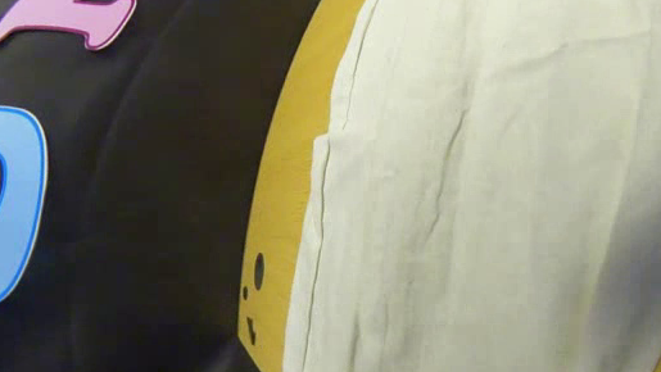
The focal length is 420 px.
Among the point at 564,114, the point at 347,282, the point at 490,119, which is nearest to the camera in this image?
the point at 564,114

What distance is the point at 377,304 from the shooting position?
24.1cm

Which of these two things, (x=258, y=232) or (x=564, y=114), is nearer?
(x=564, y=114)

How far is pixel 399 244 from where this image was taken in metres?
0.236

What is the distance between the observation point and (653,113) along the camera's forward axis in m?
0.114

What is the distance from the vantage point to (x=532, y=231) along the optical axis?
0.506 ft

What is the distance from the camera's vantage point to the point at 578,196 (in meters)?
0.139

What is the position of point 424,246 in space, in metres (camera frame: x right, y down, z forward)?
(0.052, 0.038, 0.220)

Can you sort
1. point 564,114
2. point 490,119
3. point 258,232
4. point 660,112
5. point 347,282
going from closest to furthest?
point 660,112
point 564,114
point 490,119
point 347,282
point 258,232

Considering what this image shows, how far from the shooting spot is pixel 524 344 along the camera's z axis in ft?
0.466

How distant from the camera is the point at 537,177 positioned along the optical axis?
0.159 m

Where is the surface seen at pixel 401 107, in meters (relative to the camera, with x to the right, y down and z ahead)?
(0.044, -0.061, 0.273)

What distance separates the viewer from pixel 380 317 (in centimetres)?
23.7

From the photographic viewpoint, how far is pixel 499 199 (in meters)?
0.176

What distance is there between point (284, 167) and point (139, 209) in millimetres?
242

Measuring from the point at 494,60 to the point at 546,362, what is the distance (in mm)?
176

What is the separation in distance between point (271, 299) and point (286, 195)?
0.149m

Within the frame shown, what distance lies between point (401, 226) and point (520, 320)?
0.104 m

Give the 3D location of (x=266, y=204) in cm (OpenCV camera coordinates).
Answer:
(-9.9, 2.8, 63.0)

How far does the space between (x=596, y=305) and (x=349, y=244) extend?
0.199 meters

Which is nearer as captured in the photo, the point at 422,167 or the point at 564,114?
the point at 564,114

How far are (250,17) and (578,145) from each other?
69.8cm

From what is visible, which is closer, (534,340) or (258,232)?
(534,340)
